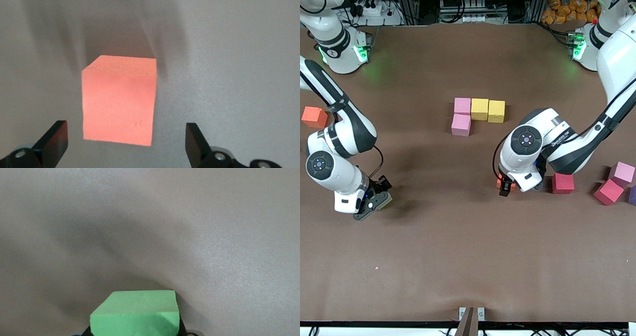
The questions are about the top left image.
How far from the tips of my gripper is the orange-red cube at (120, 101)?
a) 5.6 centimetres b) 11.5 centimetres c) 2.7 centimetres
c

